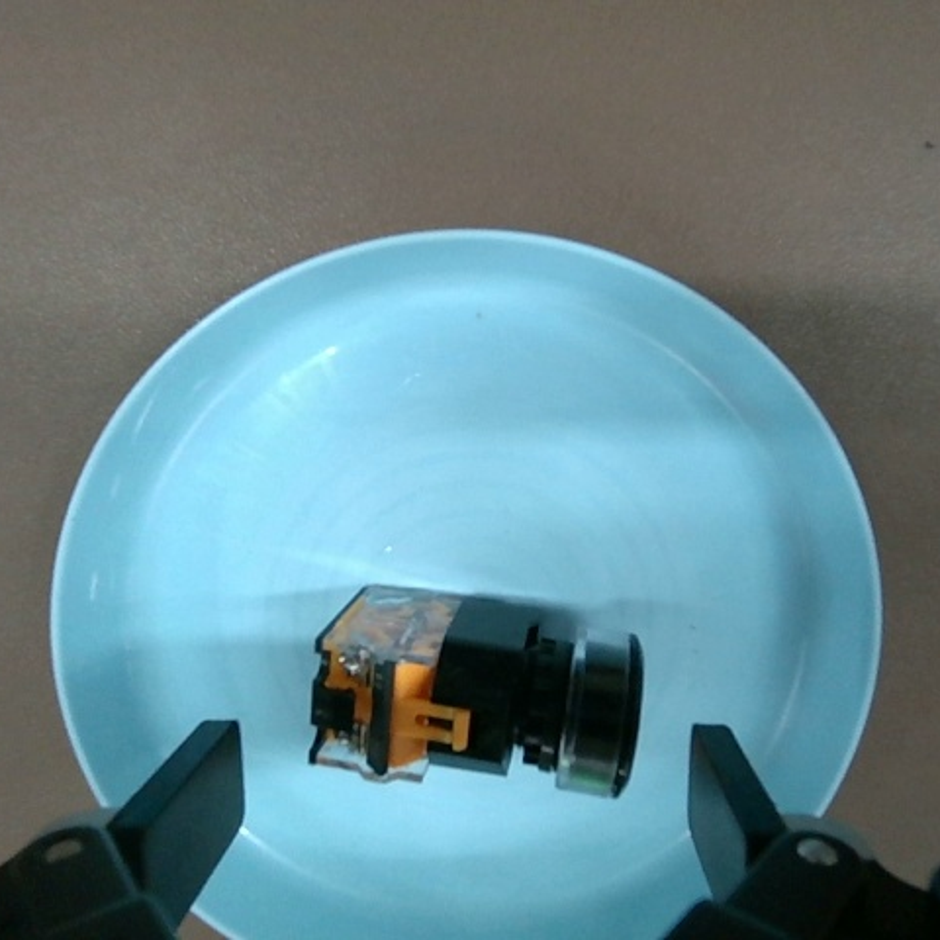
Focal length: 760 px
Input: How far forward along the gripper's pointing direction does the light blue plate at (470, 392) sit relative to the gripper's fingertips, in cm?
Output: 1.4 cm
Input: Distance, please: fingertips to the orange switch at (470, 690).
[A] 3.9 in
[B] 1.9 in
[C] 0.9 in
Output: C
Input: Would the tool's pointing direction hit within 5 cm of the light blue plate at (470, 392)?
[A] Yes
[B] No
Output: B
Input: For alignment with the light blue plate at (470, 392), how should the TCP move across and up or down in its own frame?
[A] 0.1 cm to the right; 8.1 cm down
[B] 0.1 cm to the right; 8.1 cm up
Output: B
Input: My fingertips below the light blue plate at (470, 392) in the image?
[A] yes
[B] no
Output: A
